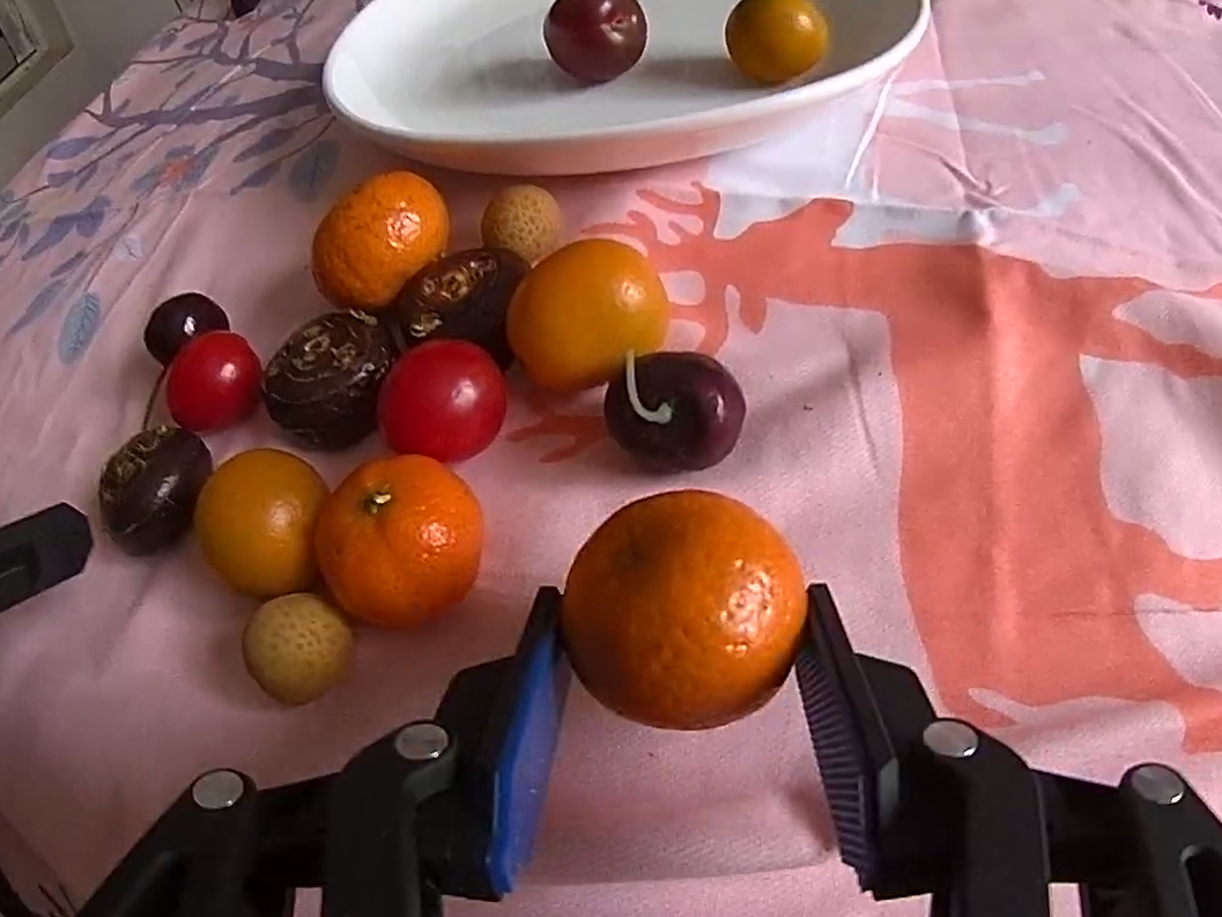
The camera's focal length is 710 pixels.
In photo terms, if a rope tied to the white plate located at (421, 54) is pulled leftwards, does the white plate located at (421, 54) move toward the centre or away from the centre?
away from the centre

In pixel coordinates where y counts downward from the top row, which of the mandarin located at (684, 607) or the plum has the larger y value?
the mandarin

